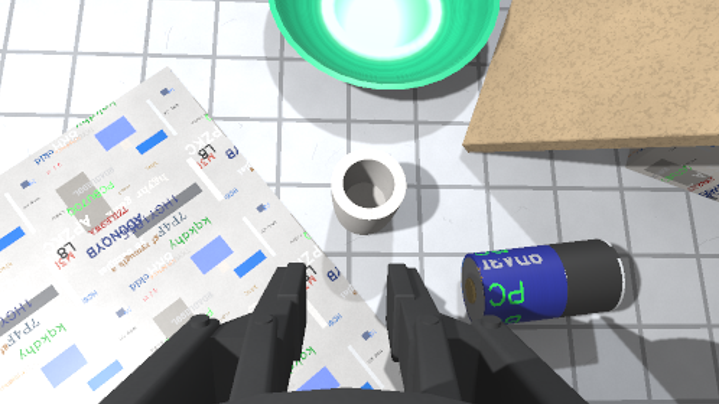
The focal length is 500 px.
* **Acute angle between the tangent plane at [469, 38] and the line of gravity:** 45 degrees
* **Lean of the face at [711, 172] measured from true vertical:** 0 degrees
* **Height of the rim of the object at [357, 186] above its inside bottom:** 1.0 in
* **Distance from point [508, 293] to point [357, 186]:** 3.4 in
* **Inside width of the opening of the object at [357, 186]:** 0.9 in
